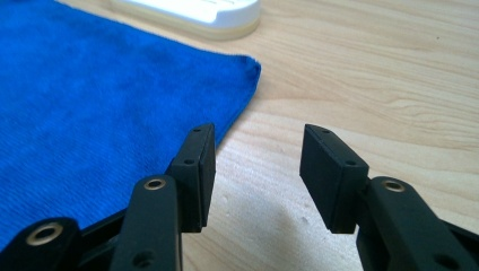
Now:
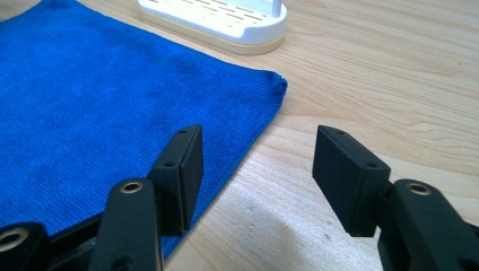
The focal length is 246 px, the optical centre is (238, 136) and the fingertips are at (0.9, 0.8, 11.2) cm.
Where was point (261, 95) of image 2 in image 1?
[236, 80]
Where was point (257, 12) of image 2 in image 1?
out of view
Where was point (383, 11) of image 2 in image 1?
out of view
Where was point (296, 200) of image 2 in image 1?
[273, 185]
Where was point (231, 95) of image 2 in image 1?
[205, 82]
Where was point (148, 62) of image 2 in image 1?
[119, 53]
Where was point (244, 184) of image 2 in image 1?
[219, 172]
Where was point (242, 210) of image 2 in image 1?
[217, 198]
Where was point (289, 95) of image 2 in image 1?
[265, 79]
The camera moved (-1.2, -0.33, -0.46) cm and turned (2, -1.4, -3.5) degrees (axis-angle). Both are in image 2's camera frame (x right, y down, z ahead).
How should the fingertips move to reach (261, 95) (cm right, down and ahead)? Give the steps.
In image 1: (236, 80)
Lens distortion: small
Without the rotation = (236, 80) rotated by (-2, 1.4, 3.5) degrees = (245, 89)
Parallax in x = 245 − 261 = -16 px
Pixels from centre = 245 − 238 = 7 px
Depth = (focal length × move right − pixels from centre × move ahead) ÷ parallax = (246 × (-1.2) − 7 × (-0.46)) ÷ (-16) = (-295.2 − (-3.22)) ÷ (-16) = -291.98 ÷ (-16) = 18.2 cm
Right of the camera = (x − centre x) × depth ÷ focal length = (261 − 238) × 18.2 ÷ 246 = 1.7 cm
Down from the camera = (y − centre y) × depth ÷ focal length = (95 − 136) × 18.2 ÷ 246 = -3.0 cm
Offset = (right, down, depth) − fingertips = (1.7, -3.0, 18.2) − (0.9, 0.8, 11.2) = (0.8, -3.8, 7.0) cm
Between the fingers? no
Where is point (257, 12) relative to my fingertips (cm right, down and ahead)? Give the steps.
In image 1: out of view, so can't triangulate
Depth ≈ 24.4 cm
Right of the camera = (x − centre x) × depth ÷ focal length = (257 − 238) × 24.4 ÷ 246 = 1.9 cm
Down from the camera = (y − centre y) × depth ÷ focal length = (12 − 136) × 24.4 ÷ 246 = -12.3 cm
Offset = (right, down, depth) − fingertips = (1.9, -12.3, 24.4) − (0.9, 0.8, 11.2) = (1.0, -13.1, 13.2) cm
Between the fingers? no
